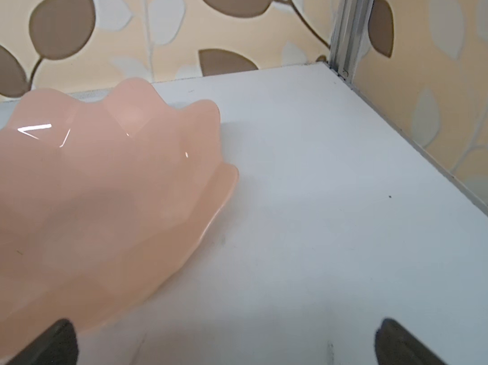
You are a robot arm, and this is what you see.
Report fingertip-to-scalloped peach plate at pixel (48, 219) range.
Answer: about 22.3 cm
